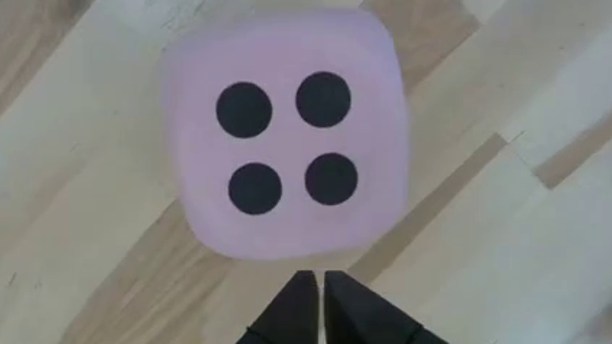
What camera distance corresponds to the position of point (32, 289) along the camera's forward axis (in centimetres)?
23.5

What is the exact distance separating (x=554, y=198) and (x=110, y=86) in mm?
227

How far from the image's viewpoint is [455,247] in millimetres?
246

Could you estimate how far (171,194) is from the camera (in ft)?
0.756

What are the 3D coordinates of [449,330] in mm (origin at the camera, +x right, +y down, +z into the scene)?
(79, 88, 256)

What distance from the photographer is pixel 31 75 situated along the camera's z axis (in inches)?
8.47

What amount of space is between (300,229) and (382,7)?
0.120 metres

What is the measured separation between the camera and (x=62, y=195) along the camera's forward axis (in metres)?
0.227

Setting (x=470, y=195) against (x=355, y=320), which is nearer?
(x=355, y=320)

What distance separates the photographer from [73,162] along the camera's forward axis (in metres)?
0.224

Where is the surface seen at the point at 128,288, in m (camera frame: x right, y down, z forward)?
(-0.094, 0.062, 0.238)

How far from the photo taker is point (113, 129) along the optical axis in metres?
0.223

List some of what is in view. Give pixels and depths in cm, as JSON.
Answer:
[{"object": "pink die", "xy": [284, 132], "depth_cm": 14.9}, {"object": "table", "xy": [5, 205], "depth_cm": 22.6}]

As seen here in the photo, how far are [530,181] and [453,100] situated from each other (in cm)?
5.9

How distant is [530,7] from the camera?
0.740 ft

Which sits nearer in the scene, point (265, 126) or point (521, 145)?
point (265, 126)

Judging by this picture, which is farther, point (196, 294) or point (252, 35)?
point (196, 294)

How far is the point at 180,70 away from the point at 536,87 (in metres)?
0.172
